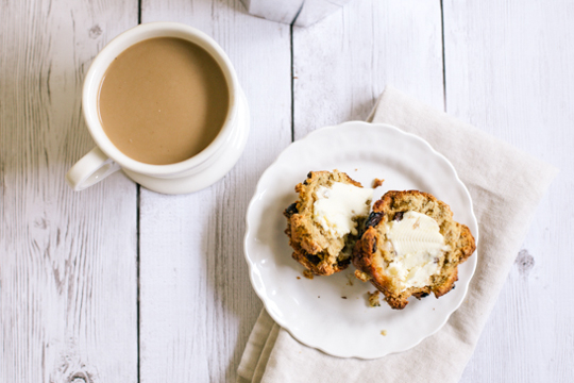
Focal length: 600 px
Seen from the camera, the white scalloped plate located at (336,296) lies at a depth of 46.0 cm.
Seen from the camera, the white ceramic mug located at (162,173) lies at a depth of 39.7 cm.
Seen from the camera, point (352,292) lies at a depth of 46.0 cm.
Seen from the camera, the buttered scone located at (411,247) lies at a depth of 42.1 cm.
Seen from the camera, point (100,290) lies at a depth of 48.5 cm.
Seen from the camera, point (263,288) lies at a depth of 45.3 cm.
